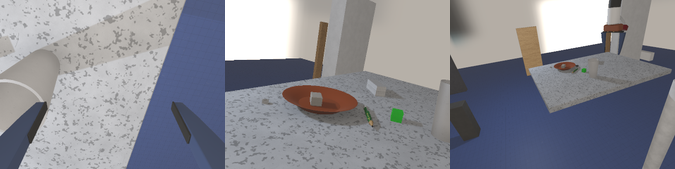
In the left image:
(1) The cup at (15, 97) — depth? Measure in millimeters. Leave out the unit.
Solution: 233
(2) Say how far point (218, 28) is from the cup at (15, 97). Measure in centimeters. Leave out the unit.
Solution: 128
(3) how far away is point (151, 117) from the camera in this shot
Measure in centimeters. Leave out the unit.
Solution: 151
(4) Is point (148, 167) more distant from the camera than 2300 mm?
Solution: no
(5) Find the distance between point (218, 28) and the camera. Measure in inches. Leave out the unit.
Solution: 46
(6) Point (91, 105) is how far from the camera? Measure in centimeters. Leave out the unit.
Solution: 32
